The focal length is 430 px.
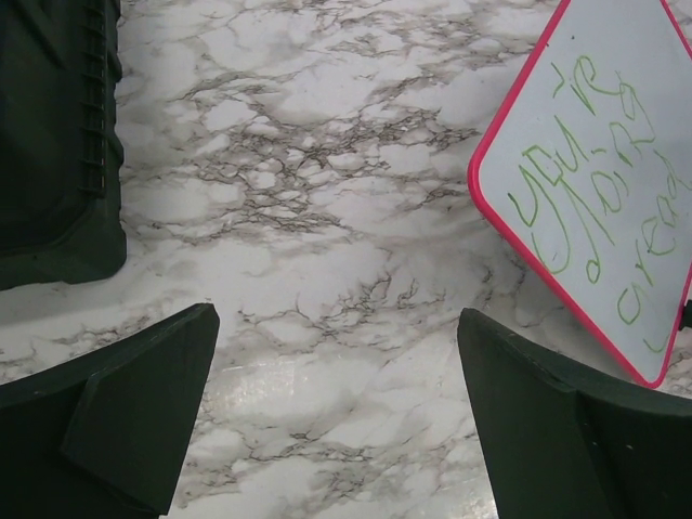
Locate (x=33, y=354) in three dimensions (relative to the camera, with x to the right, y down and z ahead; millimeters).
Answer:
(-275, 84, 368)

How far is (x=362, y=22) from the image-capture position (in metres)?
0.558

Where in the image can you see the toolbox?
(53,141)

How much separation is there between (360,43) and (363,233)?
27.0 centimetres

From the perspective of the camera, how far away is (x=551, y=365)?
0.092m

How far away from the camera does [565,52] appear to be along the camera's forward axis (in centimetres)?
33.5

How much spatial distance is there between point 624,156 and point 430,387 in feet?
0.868

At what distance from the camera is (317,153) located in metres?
0.471

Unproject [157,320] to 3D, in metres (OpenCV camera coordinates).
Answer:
(-0.173, 0.056, 0.387)

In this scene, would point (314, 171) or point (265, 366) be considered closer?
point (265, 366)

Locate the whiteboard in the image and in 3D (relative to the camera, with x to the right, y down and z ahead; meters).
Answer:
[626, 65], at (0.254, -0.176, 0.381)

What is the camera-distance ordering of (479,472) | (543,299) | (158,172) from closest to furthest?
1. (479,472)
2. (543,299)
3. (158,172)

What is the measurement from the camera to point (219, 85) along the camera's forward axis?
500mm

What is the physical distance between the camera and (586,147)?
0.339m

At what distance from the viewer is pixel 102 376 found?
0.083 meters

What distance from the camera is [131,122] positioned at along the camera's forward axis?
1.545ft

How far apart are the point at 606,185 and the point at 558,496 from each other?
0.342 metres

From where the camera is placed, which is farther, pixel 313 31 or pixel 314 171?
pixel 313 31

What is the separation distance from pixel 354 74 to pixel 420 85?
8.2cm
